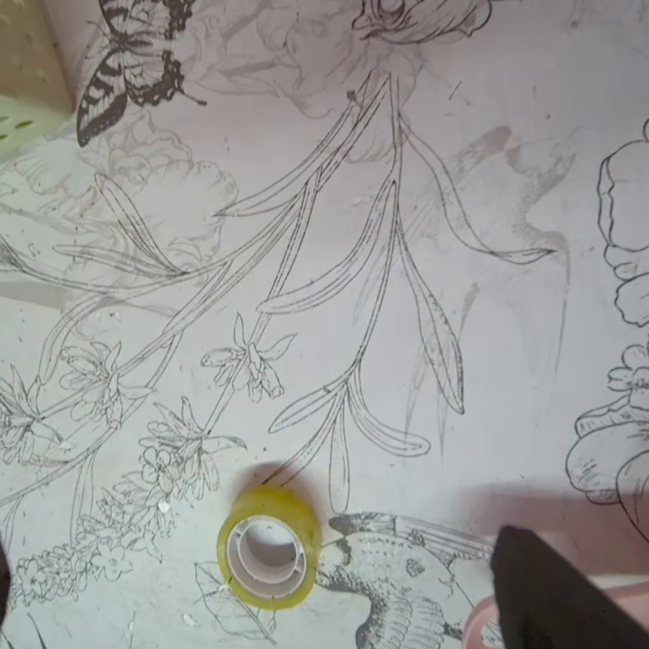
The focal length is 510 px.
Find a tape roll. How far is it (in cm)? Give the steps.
Pixel: (267, 549)
Opposite edges: (217, 541), (318, 554)
Size in pixels = √((318 − 217)² + (554 − 541)²) = 102 px
Actual size ≈ 4.5 cm
Depth = focal length × actual size / size in pixels = 510 × 4.5 / 102 = 22.5 cm
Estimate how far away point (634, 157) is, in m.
0.19
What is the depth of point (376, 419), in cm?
22.4
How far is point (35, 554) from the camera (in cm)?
27.5
